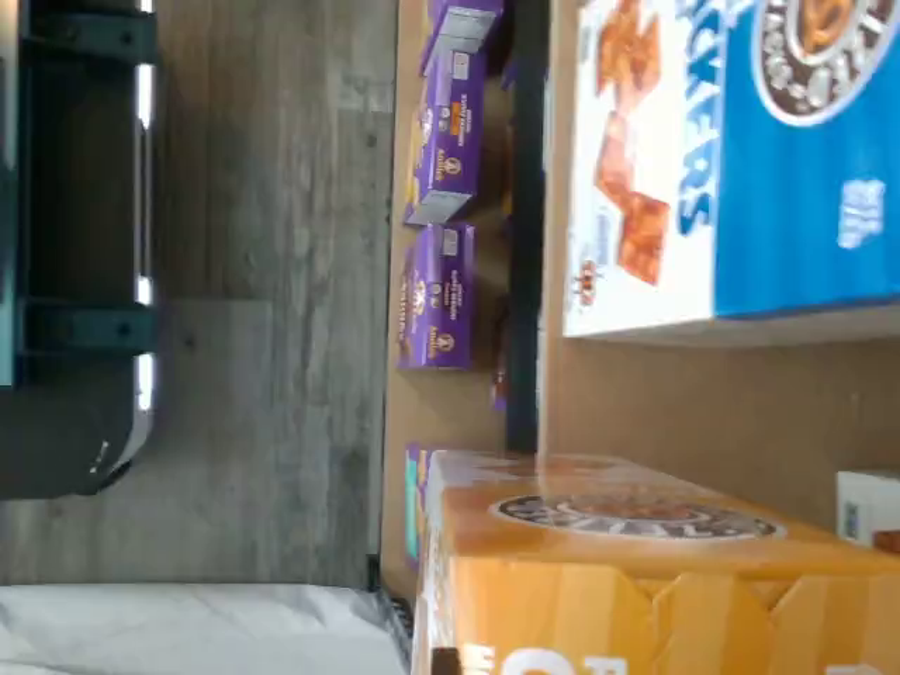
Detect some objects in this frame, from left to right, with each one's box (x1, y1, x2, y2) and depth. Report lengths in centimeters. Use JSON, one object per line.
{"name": "white plastic sheet", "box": [0, 585, 402, 675], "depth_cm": 96.7}
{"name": "purple box", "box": [398, 224, 474, 368], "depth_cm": 81.3}
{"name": "purple box", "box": [405, 52, 485, 225], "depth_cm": 81.9}
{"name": "purple box", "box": [405, 443, 436, 568], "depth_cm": 91.1}
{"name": "blue cracker box", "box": [565, 0, 900, 343], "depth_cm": 22.5}

